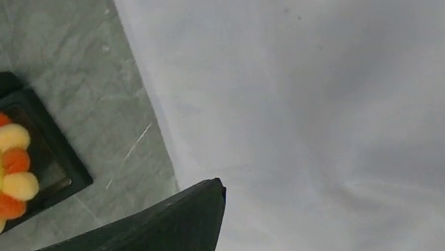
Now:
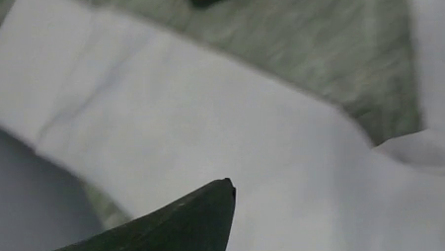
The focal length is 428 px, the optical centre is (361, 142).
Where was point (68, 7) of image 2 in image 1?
out of view
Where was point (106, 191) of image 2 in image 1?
out of view
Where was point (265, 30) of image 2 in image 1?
hidden
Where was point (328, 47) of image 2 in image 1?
hidden
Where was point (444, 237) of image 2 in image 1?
out of view
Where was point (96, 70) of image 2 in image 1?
out of view
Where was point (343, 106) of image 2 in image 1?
out of view
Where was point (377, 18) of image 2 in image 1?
hidden
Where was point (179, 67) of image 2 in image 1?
out of view
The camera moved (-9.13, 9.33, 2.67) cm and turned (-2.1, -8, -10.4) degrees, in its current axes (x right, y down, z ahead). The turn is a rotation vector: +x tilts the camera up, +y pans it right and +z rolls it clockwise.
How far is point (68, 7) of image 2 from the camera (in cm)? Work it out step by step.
In image 1: out of view, so can't triangulate
Depth by eye ≈ 27.4 cm
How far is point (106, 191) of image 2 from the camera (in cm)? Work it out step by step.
In image 1: out of view, so can't triangulate
Depth by eye ≈ 28.6 cm
